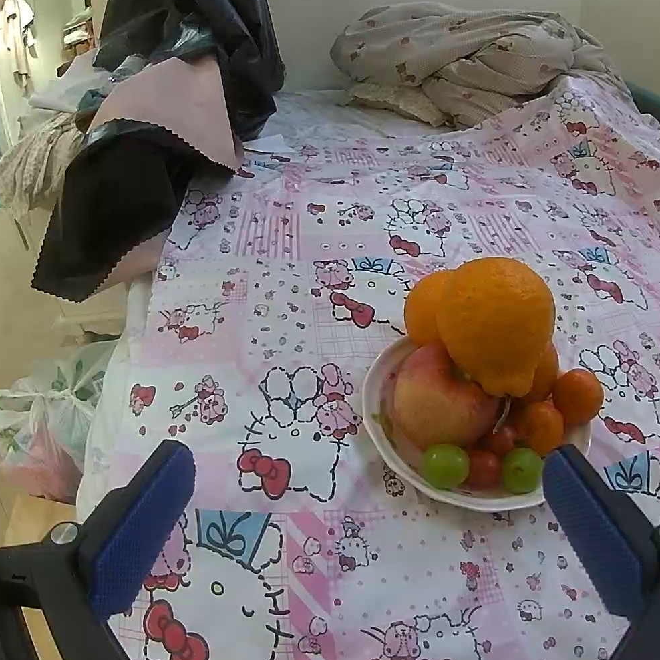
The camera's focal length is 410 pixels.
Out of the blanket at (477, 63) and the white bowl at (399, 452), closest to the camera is the white bowl.
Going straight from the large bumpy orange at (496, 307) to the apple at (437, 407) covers 3 inches.
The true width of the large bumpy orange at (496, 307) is 3 inches.
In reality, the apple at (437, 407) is 3 inches wide.
